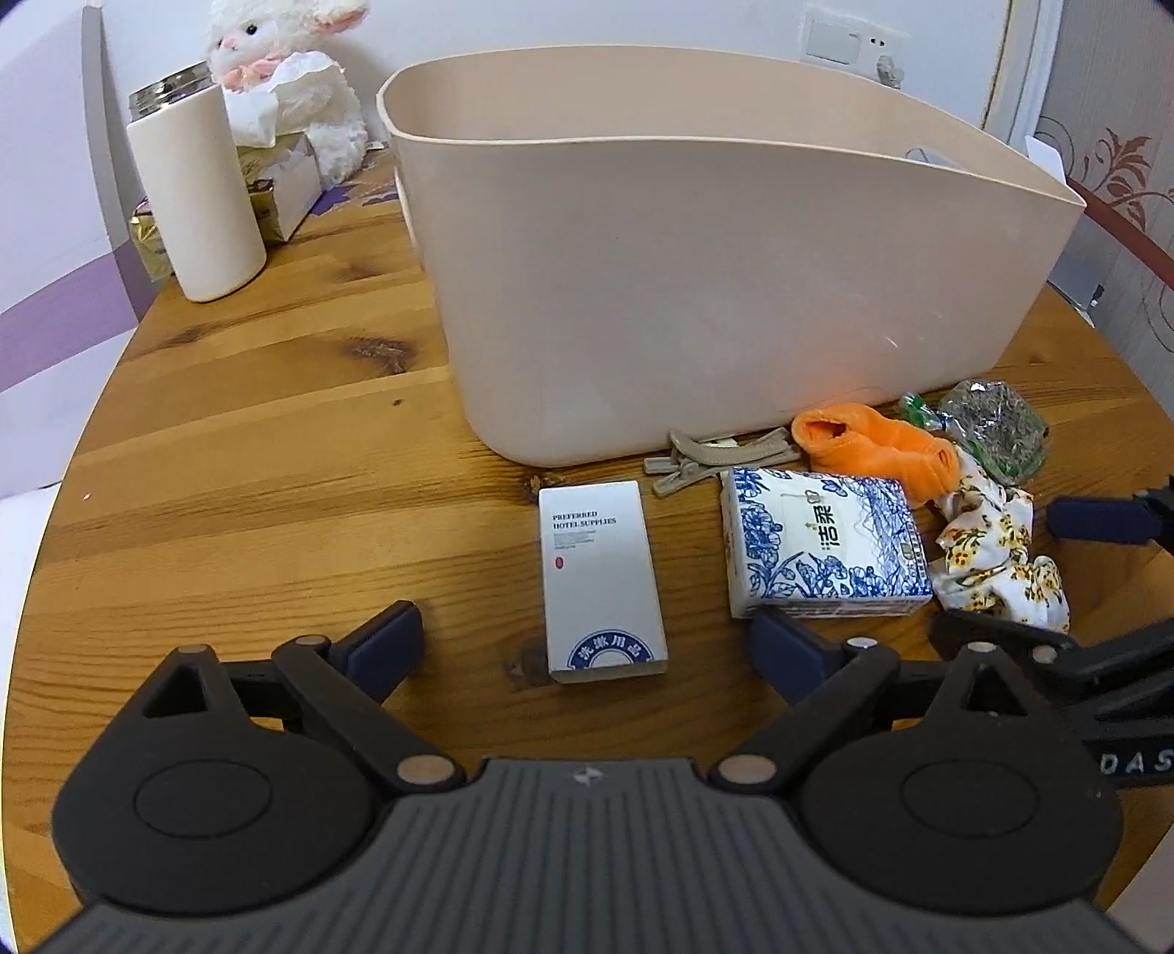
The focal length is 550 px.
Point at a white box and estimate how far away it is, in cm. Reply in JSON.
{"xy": [599, 580], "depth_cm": 15.1}
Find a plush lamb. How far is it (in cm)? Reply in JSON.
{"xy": [294, 64], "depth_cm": 30.0}
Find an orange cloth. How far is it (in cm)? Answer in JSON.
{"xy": [879, 443], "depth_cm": 17.8}
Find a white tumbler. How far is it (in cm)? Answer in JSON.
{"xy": [199, 198], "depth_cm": 23.0}
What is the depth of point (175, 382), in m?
0.231
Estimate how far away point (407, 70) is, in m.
0.189
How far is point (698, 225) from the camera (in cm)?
11.6
